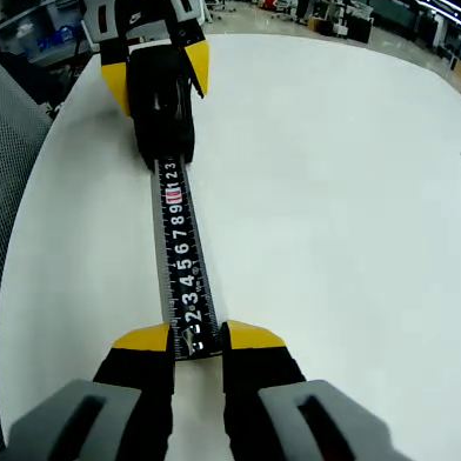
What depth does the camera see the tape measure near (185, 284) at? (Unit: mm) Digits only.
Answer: 127
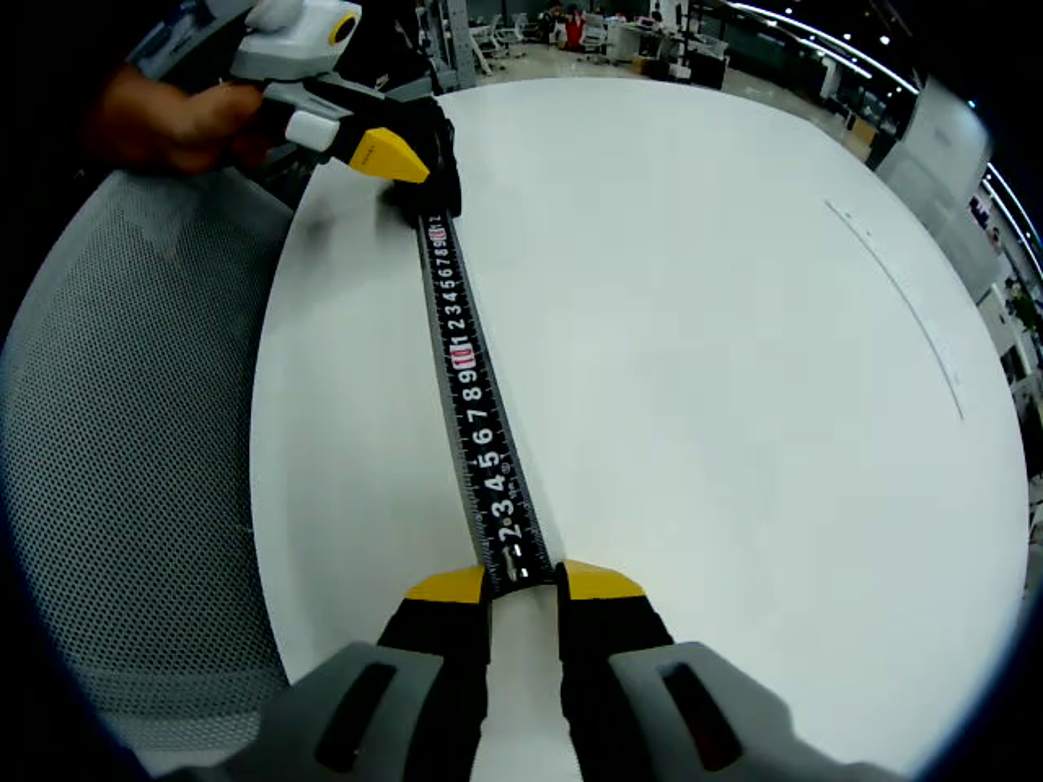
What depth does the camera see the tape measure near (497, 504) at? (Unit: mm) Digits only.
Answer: 124
